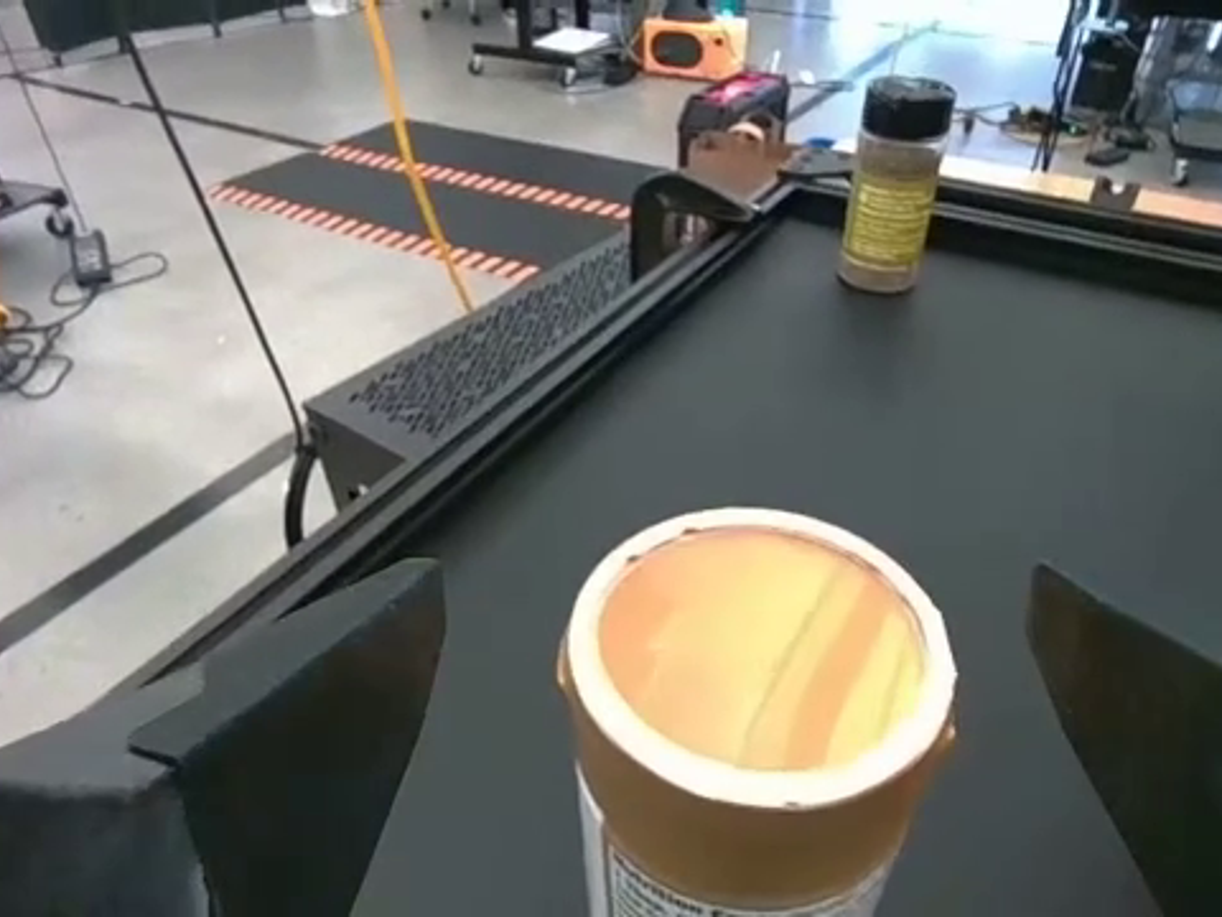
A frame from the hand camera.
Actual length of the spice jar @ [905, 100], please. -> approx. 109 mm
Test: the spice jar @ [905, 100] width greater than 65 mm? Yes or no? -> no
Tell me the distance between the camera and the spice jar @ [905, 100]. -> approx. 410 mm
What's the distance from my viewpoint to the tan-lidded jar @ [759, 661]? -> approx. 127 mm
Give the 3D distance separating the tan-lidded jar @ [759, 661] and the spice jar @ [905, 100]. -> approx. 370 mm
